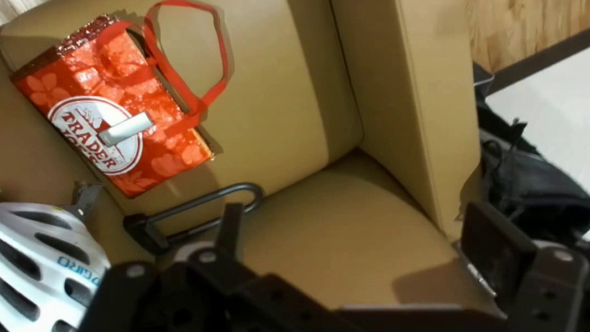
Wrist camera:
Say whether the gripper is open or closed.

The gripper is open, with its two fingers spread apart.

Estimate the distance that separates the orange bag seen at (166,143) and the dark U-shaped lock seen at (200,205).

I get 178mm.

From where this photo was taken, how far away is the spot at pixel (264,265)?

I'd estimate 785mm.

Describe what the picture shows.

A robot's gripper is over a tan couch or chair holding a red-orange Trader Joe's bag, a dark U-shaped lock and a white helmet, with a black item off to the right.

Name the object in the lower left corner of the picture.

It is a white bike helmet with dark vents.

Which is closer to where the photo was taken from, the orange bag seen at (166,143) or the dark U-shaped lock seen at (200,205)?

The orange bag is closer.

